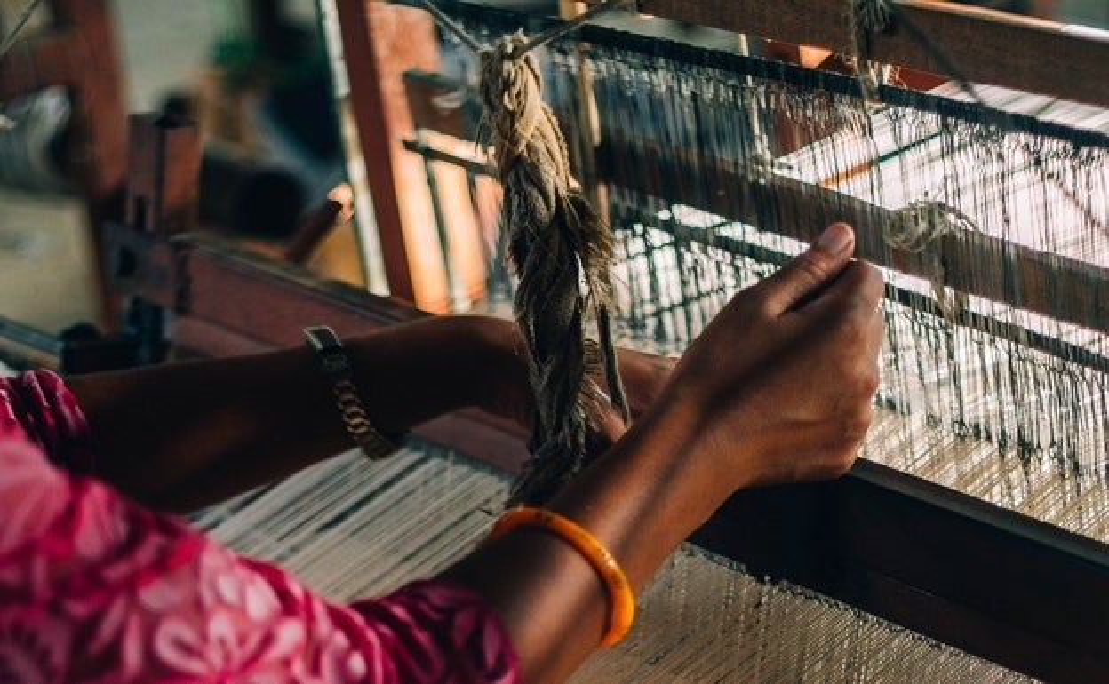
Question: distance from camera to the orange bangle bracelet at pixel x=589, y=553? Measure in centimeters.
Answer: About 129.8 centimeters.

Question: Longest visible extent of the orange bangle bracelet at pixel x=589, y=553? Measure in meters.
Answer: About 0.075 meters.

